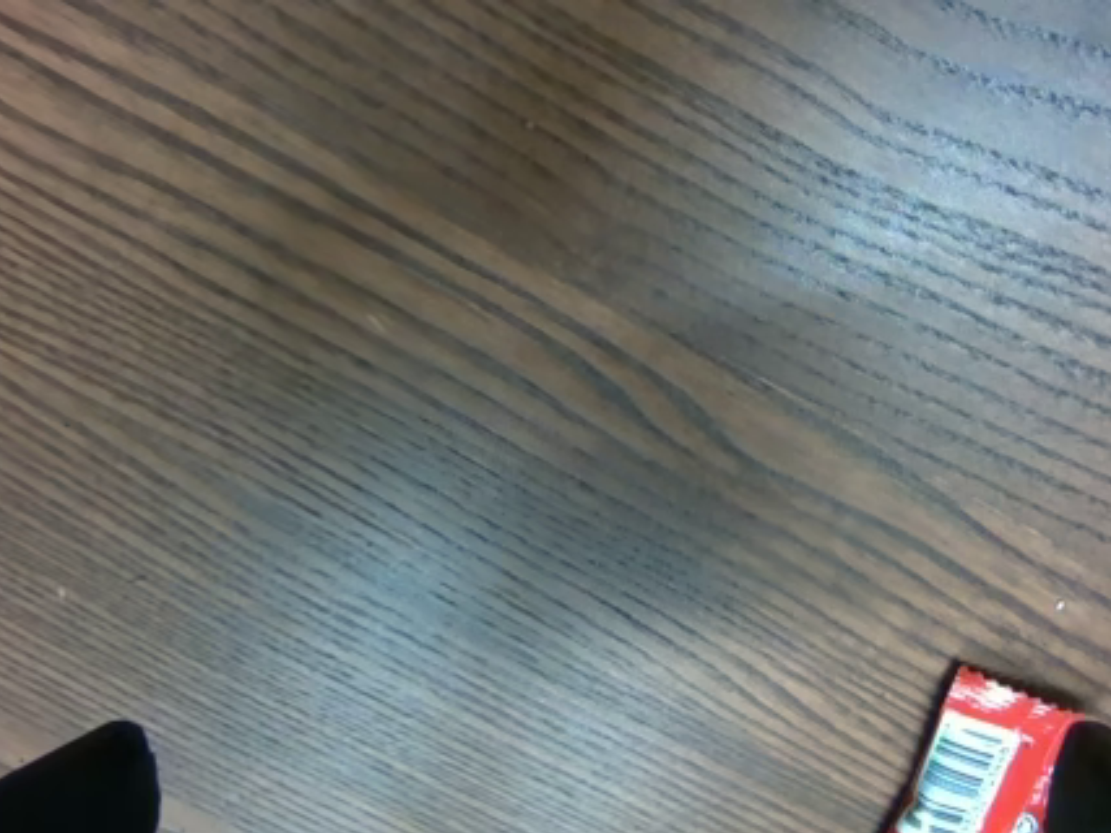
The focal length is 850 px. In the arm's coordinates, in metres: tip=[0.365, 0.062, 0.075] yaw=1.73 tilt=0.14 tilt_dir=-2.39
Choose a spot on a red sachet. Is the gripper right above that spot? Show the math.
Red sachet: at (956, 808)
Where the gripper would land: (616, 504)
Error right in the picture ≈ 0.079 m
Error up in the picture ≈ -0.070 m
Picture right, in the arm's axes = (cos(yaw), sin(yaw)) = (cos(1.73), sin(1.73)) = (-0.159, 0.987)
Picture up, in the arm's axes = (-sin(yaw), cos(yaw)) = (-0.987, -0.159)
Move = error right · picture right + error up · picture up = 0.079 · (-0.159, 0.987) + (-0.070) · (-0.987, -0.159) = (0.057, 0.089) m
Target = tip + move = (0.365, 0.062) + (0.057, 0.089) = (0.422, 0.151) m
Length of the move = √(0.057² + 0.089²) = 0.106 m
Lined up (within 0.02 m)? 0.106 ≥ 0.02, so no
